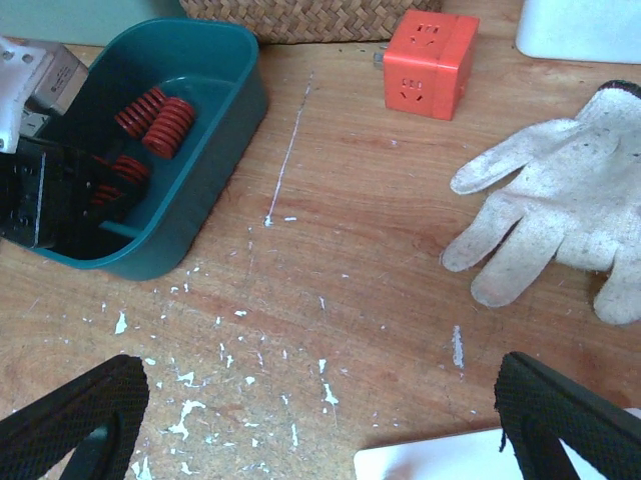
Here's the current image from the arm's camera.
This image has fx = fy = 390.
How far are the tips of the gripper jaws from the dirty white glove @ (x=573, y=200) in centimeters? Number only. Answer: 24.0
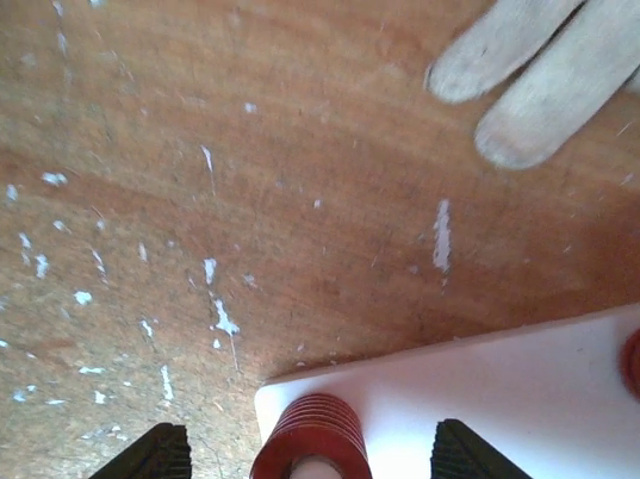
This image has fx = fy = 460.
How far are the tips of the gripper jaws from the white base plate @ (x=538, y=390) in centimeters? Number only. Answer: 10.1
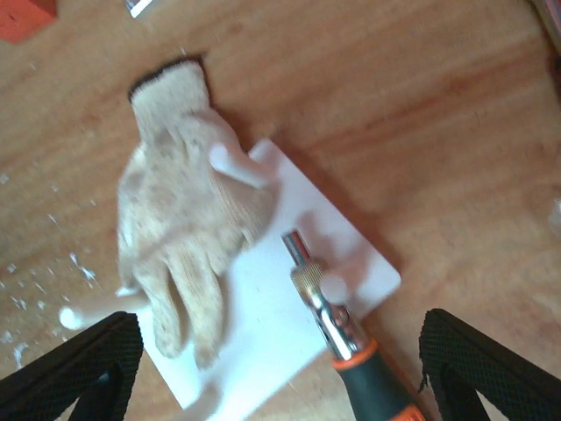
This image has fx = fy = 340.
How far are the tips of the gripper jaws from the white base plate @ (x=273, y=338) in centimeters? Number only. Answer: 11.6
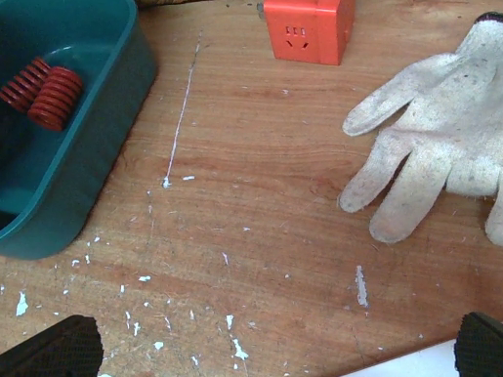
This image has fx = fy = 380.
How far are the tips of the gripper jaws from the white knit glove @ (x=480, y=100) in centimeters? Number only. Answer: 25.2
